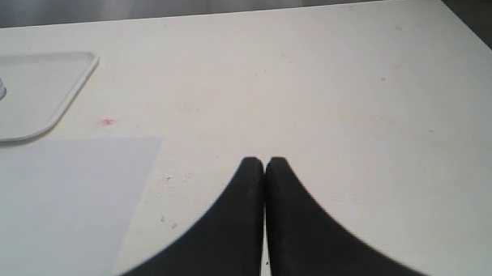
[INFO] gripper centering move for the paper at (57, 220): Left: 0.166 m, then down: 0.137 m
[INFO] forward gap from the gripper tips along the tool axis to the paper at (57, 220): 0.177 m
